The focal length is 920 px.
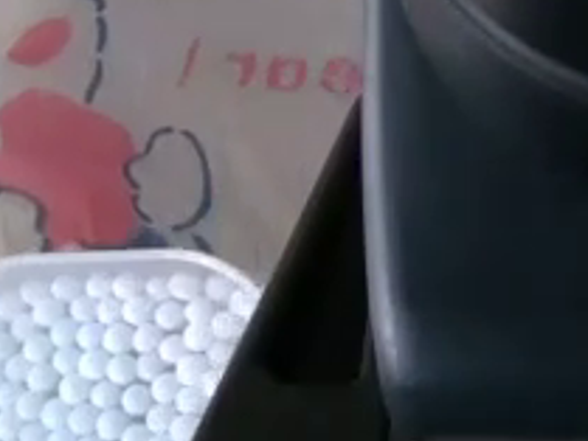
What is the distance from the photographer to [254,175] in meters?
0.236

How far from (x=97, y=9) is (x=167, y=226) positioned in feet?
0.205

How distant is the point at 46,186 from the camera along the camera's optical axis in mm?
247

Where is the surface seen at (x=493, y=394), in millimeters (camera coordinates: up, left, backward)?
(-13, -16, -71)

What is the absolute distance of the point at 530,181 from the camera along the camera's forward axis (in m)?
0.067

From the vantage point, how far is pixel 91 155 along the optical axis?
247mm

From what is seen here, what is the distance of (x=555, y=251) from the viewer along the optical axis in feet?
0.218

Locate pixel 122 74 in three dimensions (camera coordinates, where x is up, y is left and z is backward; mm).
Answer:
(39, 43, -253)

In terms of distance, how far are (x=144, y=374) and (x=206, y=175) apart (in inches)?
3.86

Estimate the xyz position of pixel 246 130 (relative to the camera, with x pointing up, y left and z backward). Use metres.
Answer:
(0.023, 0.011, -0.240)

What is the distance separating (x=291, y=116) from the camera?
0.779ft

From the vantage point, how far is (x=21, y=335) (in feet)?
0.510

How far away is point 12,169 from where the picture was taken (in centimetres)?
25.0

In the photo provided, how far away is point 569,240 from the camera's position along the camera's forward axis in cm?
6.6
